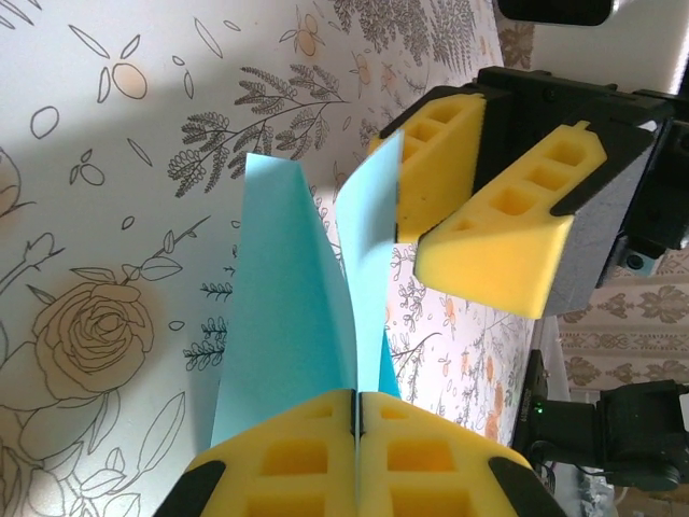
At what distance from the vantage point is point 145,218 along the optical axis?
0.109 m

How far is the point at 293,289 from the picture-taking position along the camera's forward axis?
11.9cm

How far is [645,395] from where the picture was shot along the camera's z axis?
38.8 centimetres

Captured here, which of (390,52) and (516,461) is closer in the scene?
(516,461)

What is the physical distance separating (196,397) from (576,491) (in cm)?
51.7

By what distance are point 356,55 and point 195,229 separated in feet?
0.453

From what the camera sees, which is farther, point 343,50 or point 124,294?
point 343,50

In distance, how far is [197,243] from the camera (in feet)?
0.400

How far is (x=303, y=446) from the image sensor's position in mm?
70

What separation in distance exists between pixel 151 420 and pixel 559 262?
113 mm

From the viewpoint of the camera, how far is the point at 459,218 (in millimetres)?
114

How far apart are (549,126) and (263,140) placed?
103 millimetres

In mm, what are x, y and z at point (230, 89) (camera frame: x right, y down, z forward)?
(-39, -56, 138)

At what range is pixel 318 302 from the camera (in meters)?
0.122

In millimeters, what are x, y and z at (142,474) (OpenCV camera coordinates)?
(-51, 53, 103)

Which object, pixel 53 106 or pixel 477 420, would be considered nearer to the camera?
pixel 53 106

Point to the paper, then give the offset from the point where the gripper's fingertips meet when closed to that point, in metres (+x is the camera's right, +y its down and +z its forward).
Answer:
(283, 291), offset (-0.020, -0.025, 0.024)

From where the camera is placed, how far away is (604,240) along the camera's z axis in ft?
0.403
